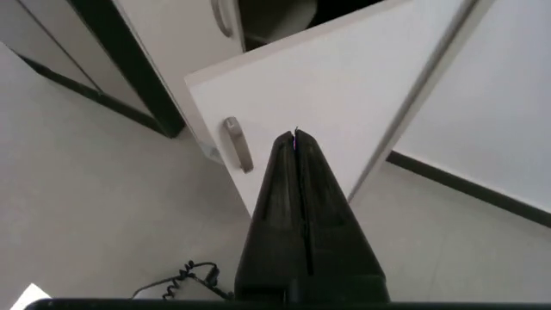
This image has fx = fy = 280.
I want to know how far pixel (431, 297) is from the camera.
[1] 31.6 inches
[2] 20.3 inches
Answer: 1
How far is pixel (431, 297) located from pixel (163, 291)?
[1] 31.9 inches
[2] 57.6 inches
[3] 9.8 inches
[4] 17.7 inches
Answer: 1
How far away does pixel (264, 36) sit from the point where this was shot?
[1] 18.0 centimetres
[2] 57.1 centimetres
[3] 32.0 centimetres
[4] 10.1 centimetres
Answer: 2
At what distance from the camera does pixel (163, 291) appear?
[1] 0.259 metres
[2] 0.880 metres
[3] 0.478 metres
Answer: 2
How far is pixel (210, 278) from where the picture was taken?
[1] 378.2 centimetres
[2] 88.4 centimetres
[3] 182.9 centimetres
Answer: 2
